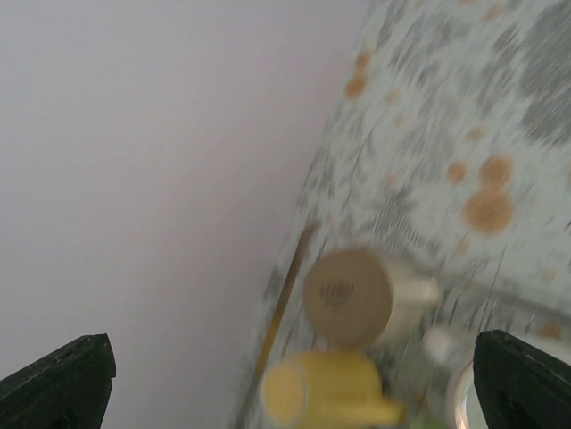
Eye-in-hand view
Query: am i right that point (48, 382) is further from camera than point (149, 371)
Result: No
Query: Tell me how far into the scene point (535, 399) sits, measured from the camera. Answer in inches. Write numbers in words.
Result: Three inches
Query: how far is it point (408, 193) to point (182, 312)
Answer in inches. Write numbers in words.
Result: Twelve inches
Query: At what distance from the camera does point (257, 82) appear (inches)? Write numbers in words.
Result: Nineteen inches
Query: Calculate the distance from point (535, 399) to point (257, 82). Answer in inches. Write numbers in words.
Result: Eighteen inches
